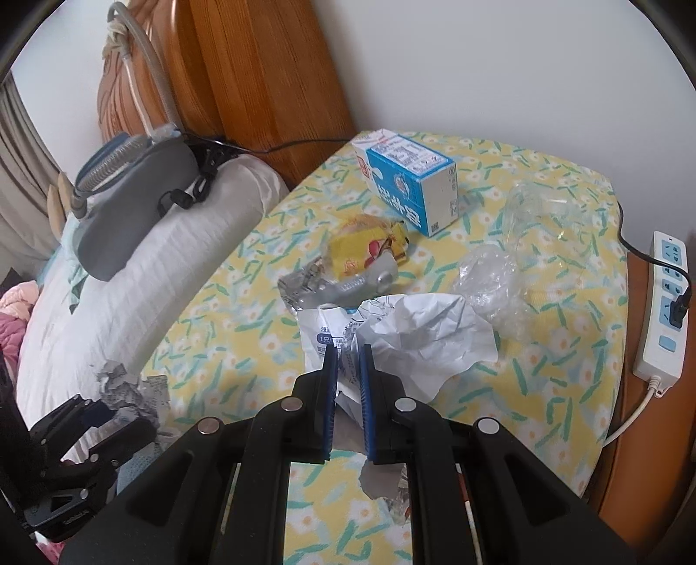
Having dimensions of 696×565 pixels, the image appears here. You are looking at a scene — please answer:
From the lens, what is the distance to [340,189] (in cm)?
30.4

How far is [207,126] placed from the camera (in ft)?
1.12

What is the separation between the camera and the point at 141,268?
10.39 inches

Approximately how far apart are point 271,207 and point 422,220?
22.3 centimetres

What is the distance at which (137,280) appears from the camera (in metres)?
0.26

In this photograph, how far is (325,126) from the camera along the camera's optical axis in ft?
1.20

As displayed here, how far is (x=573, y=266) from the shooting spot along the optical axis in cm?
16.7

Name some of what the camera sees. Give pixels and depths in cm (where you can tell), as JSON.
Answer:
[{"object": "crumpled white paper", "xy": [418, 335]}, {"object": "flattened silver blister pack", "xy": [339, 287], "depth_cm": 16.5}, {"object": "clear plastic cup", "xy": [544, 209]}, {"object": "yellow wrapper", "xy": [366, 252], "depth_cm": 19.5}, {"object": "white power strip", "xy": [666, 304]}]

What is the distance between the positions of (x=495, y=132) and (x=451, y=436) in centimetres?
39.5

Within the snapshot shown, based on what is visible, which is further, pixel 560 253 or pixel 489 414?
pixel 560 253

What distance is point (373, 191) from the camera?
276 mm

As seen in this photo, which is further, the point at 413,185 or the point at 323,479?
the point at 413,185

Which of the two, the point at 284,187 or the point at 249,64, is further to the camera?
the point at 284,187

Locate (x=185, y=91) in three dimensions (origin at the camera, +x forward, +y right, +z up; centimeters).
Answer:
(28.5, -26.1, 31.3)

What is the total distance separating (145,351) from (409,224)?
32.8 cm

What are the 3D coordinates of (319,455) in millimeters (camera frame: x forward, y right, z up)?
(63, -8, -47)

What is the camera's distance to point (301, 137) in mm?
341
